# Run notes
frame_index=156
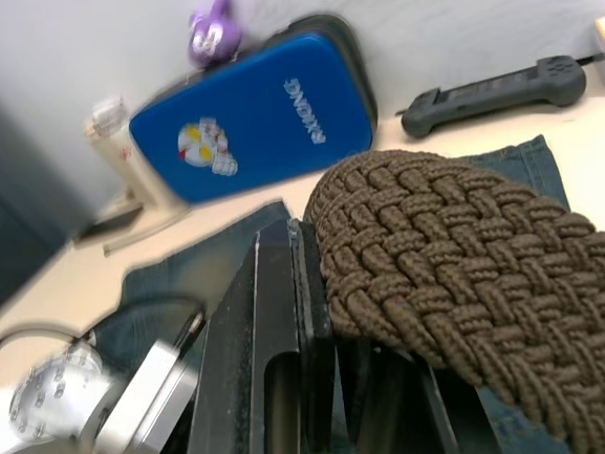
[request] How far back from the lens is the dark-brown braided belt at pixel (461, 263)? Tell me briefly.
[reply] The dark-brown braided belt at pixel (461, 263) sits about 62 millimetres away.
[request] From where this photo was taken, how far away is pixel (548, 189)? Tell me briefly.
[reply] 388 millimetres or so.
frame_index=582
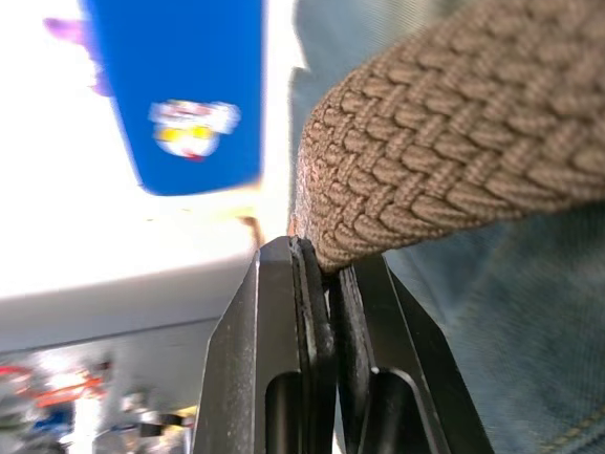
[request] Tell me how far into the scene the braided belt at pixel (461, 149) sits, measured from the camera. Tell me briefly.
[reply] The camera is 59 millimetres from the braided belt at pixel (461, 149).
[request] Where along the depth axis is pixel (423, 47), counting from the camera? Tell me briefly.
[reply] The depth is 62 millimetres.
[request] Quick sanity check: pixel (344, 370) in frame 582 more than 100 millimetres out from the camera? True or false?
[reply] false
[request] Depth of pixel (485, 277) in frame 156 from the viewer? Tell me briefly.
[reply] Maybe 61 millimetres.
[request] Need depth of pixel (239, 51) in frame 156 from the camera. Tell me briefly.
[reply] The camera is 613 millimetres from pixel (239, 51) in frame 156.
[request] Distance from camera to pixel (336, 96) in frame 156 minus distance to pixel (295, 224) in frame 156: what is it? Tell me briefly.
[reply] Around 459 millimetres, I think.
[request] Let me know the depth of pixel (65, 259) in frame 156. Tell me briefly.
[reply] 800 millimetres or so.
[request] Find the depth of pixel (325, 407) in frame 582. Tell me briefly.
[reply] Its depth is about 63 millimetres.
